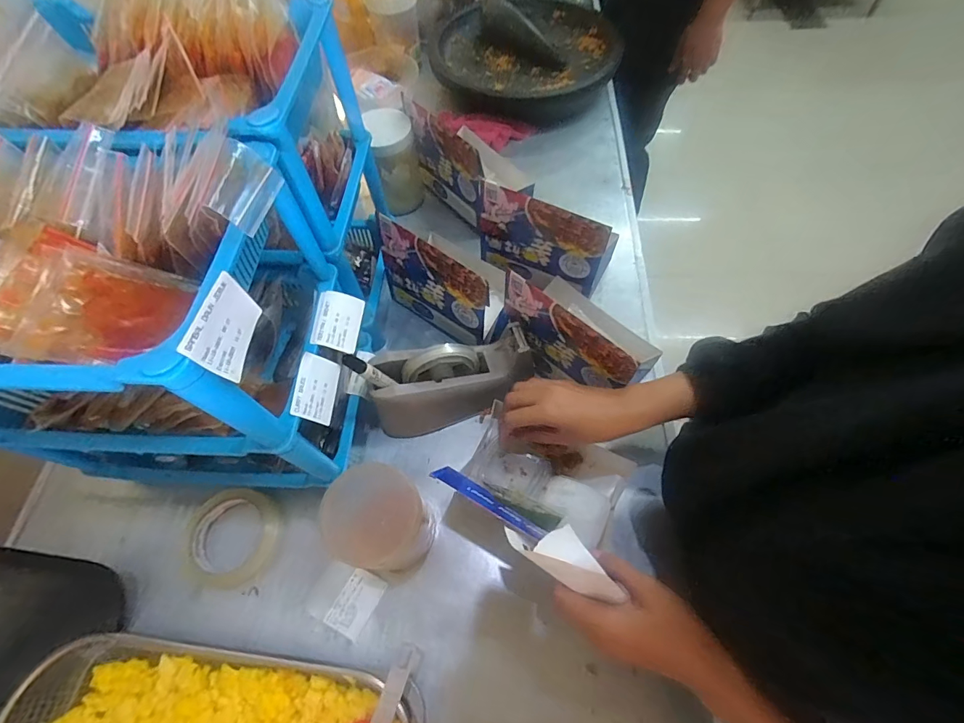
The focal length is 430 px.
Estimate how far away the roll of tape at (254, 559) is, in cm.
48.0
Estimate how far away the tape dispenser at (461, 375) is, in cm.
52.2
